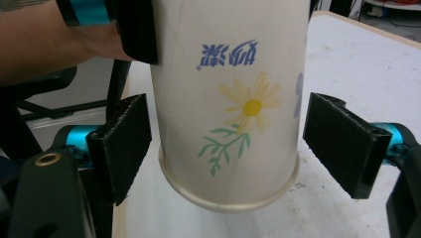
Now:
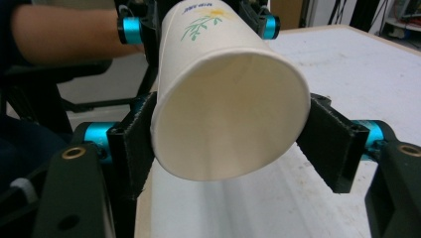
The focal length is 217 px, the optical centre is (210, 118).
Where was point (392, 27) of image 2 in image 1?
[371, 6]
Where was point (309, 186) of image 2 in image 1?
[302, 214]
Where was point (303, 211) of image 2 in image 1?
out of view
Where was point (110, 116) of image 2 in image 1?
[95, 119]
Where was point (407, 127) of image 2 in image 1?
hidden
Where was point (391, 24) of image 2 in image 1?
[370, 3]
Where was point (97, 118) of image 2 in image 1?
[78, 122]
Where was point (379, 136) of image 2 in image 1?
on the gripper
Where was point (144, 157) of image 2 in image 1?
on the gripper
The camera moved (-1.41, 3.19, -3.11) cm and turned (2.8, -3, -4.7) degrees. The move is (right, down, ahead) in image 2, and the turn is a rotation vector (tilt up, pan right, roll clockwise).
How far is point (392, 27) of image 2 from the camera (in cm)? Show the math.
In image 1: (371, 6)
Lens distortion: small
Corrected for the turn = (371, 6) rotated by (-2.8, 3, 4.7) degrees = (394, 29)
Parallax in x = 394 - 392 = 2 px, too small to triangulate
Depth by eye: about 247.9 cm
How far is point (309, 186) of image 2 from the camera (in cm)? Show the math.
In image 1: (302, 214)
Lens distortion: small
Corrected for the turn = (302, 214) rotated by (-2.8, 3, 4.7) degrees = (309, 238)
Parallax in y = 238 - 186 = 52 px
Pixels from centre = 238 - 118 = 120 px
Depth = (focal length * move down - pixels from centre * move ahead) / parallax = (217 * 3.19 - 120 * (-3.11)) / 52 = (692.23 - (-373.2)) / 52 = 1065.43 / 52 = 20.5 cm
